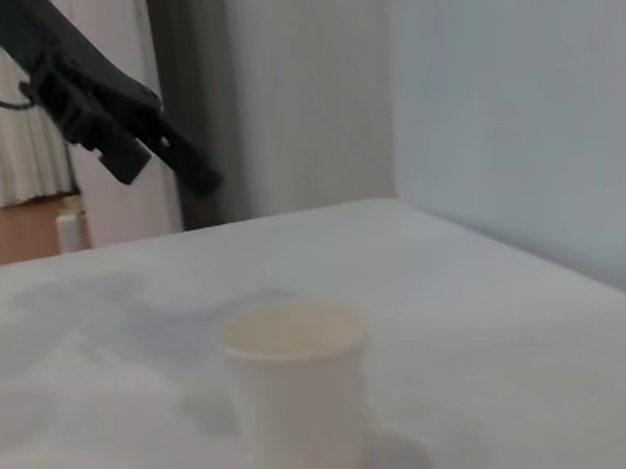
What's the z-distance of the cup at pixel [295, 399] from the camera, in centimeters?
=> The camera is 39 centimeters from the cup at pixel [295, 399].
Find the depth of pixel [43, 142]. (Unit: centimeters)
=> 358 centimeters or so.
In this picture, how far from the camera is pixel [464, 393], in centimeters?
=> About 52 centimeters from the camera.
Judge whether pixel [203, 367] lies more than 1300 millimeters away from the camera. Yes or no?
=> No
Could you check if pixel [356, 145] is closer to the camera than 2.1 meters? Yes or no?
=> Yes
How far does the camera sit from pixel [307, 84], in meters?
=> Roughly 1.48 meters.
